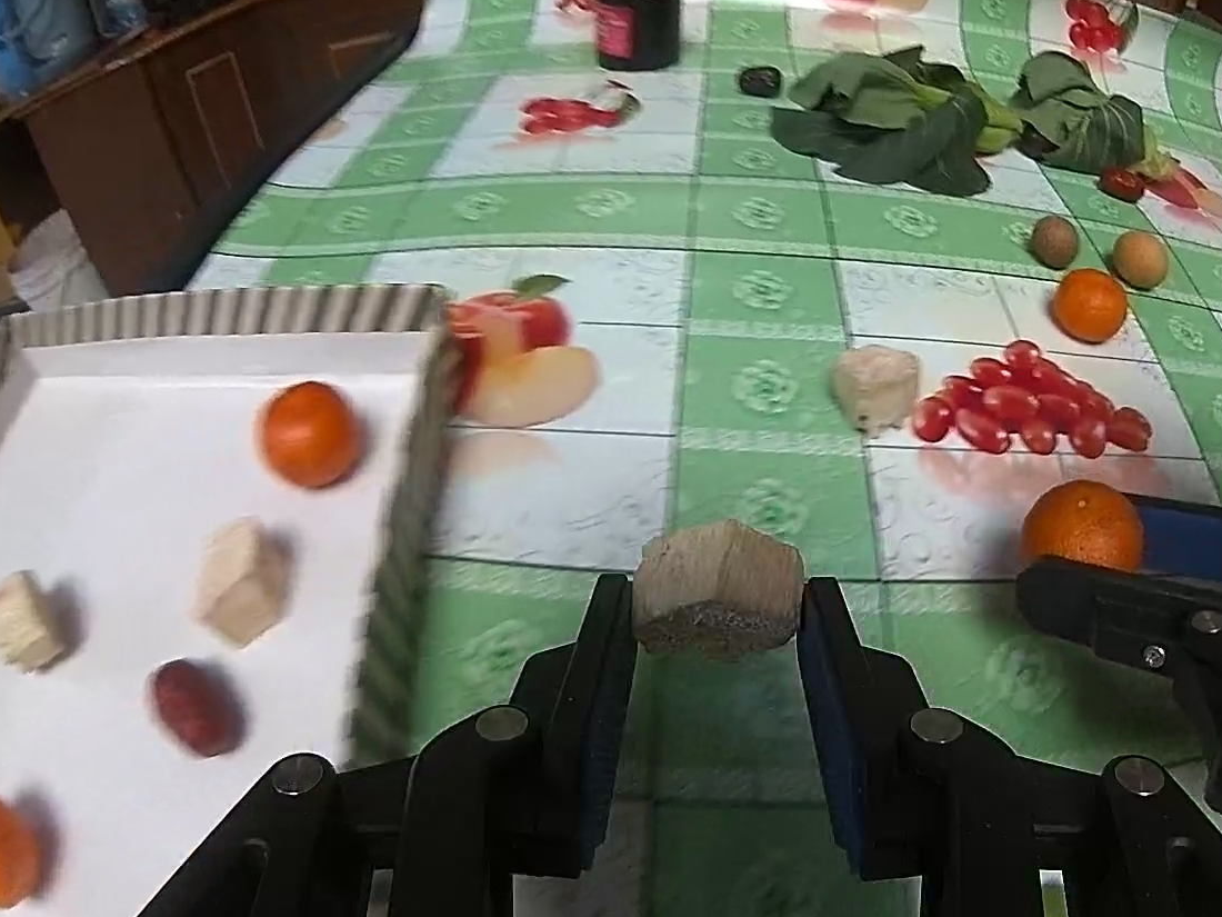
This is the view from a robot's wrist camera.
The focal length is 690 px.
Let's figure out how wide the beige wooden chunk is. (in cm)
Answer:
2.8 cm or so.
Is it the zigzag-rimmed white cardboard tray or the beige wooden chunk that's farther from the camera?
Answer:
Probably the beige wooden chunk.
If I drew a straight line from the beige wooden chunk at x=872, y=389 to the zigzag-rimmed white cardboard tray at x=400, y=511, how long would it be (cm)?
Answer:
I get 13.5 cm.
